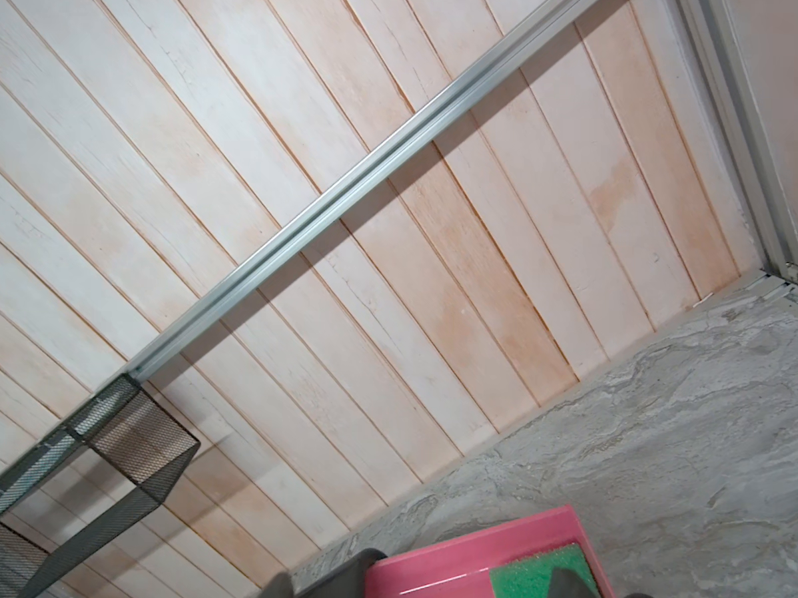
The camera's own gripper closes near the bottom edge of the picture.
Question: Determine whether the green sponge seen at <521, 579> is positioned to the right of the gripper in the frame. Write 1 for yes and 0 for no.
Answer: 1

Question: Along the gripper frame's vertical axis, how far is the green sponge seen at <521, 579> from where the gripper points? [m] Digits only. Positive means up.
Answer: -0.198

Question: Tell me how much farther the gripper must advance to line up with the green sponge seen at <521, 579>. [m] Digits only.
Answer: 0.154

